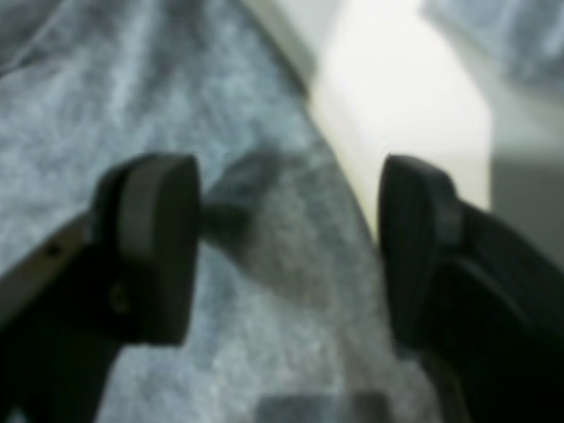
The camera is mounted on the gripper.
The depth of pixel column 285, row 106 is 12cm.
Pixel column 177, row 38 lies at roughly 13cm from the camera.
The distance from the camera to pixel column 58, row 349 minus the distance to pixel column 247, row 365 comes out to -6cm.
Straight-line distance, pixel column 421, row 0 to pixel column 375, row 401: 10cm.
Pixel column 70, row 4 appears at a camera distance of 14cm.
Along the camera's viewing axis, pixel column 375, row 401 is 11cm out.
